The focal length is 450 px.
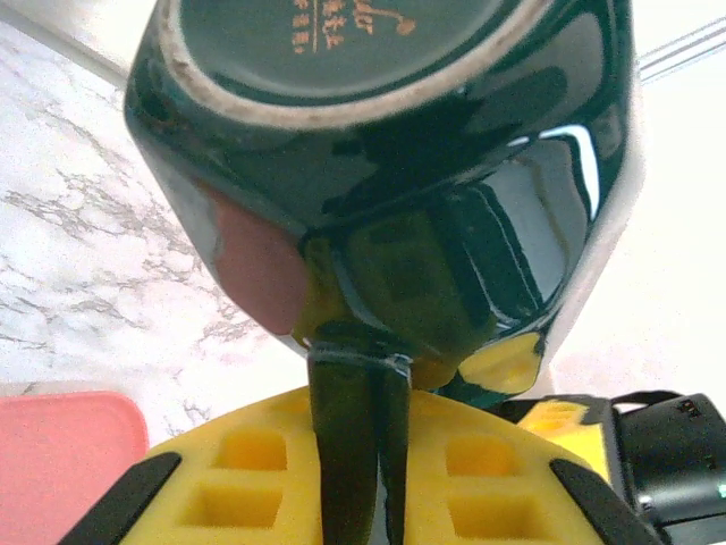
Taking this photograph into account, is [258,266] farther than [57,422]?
No

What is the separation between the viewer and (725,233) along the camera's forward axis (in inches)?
25.09

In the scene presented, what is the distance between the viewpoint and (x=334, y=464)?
6.7cm

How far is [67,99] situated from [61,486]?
324 millimetres

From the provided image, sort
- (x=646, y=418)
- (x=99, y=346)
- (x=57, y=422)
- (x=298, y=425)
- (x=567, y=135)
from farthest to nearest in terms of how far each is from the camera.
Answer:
(x=99, y=346) → (x=57, y=422) → (x=646, y=418) → (x=298, y=425) → (x=567, y=135)

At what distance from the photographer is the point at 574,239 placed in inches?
2.49

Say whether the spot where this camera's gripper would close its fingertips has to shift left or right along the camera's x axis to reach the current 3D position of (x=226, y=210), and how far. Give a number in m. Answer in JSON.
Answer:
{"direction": "left", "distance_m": 0.018}

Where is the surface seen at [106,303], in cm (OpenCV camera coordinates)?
(-21.0, 2.7, 36.3)

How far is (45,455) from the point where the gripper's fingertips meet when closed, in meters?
0.291

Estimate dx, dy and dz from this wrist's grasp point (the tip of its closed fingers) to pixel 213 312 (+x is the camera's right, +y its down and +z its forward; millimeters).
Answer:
(-158, 15, 377)

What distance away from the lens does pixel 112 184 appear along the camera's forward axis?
41.1 cm

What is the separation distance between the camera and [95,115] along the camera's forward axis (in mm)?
421

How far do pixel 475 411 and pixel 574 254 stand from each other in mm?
32

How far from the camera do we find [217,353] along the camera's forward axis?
1.496ft

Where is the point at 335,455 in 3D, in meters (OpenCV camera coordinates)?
(-0.004, 0.028, 0.067)

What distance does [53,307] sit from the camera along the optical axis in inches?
12.73

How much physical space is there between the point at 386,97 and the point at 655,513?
0.878ft

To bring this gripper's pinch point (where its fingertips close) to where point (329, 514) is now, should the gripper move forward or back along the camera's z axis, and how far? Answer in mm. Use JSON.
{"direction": "back", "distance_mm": 27}

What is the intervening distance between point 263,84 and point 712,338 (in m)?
0.767

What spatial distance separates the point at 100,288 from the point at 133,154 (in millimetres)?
158

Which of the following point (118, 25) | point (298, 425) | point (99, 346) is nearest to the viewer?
point (298, 425)

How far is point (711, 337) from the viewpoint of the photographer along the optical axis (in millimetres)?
619

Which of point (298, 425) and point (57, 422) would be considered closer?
point (298, 425)

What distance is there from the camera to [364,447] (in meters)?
0.066

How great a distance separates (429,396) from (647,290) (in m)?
0.726

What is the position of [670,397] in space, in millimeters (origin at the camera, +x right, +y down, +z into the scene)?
(186, 77, 264)

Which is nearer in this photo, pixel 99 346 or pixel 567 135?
pixel 567 135
